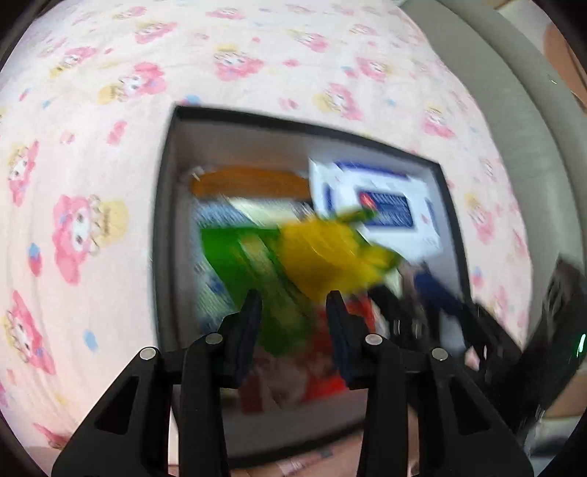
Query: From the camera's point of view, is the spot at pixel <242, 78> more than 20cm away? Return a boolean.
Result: true
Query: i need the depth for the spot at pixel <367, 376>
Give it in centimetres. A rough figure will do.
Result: 6cm or so.
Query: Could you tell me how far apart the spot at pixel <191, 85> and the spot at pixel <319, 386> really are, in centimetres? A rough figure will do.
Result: 37cm or so.
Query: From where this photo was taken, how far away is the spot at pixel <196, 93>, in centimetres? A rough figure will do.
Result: I'd say 22cm.
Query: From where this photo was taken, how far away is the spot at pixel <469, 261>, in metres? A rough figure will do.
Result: Roughly 0.28m from the viewpoint.
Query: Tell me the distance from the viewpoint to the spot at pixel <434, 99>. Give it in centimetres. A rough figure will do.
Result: The camera is 36cm from the spot at pixel <434, 99>.
